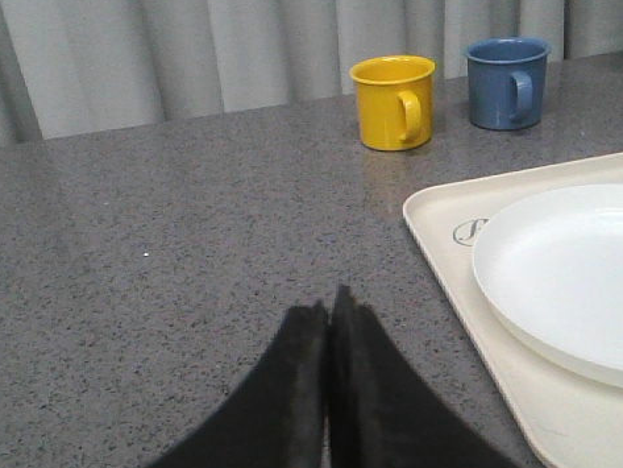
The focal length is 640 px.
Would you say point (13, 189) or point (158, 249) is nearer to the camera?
point (158, 249)

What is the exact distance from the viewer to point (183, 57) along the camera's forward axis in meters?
0.714

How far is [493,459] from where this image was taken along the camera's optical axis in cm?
7.2

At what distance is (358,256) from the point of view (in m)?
0.443

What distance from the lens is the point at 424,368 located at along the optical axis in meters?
0.344

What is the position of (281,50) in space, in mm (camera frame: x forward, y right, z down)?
(711, -34, -203)

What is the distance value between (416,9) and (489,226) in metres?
0.397

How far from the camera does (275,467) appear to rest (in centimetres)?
7.0

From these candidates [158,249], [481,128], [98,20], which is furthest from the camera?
[98,20]

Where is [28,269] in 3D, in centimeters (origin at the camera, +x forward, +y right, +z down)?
(48.4, -20.7, 2.6)

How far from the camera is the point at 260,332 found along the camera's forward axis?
385 millimetres

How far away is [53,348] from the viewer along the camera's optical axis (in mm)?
398

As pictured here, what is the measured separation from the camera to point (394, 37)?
728 mm

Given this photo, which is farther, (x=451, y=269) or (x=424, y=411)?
(x=451, y=269)

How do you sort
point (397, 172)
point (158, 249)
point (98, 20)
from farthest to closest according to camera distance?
point (98, 20) → point (397, 172) → point (158, 249)

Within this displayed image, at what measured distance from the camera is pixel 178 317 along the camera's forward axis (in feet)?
1.343

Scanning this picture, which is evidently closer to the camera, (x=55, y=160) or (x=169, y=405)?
(x=169, y=405)

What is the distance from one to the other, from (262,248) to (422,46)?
0.399 m

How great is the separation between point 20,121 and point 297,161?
347mm

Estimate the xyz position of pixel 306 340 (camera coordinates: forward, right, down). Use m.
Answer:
(0.107, -0.001, 0.017)

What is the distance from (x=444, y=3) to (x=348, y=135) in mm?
220

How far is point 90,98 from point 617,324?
1.896 feet

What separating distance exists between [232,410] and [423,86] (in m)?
0.509
